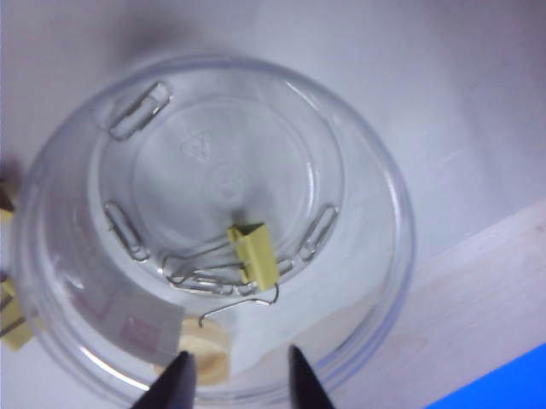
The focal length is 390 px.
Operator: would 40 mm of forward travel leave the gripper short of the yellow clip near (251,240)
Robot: Yes.
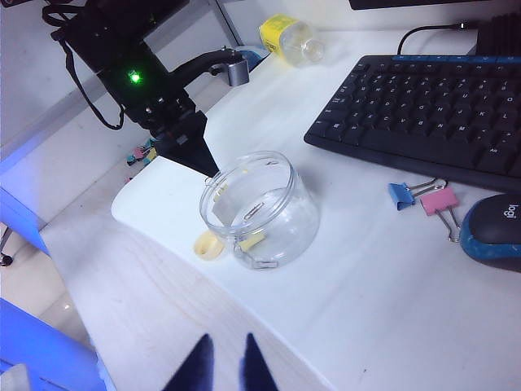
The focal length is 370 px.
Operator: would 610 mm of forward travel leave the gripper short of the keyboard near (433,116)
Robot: No.
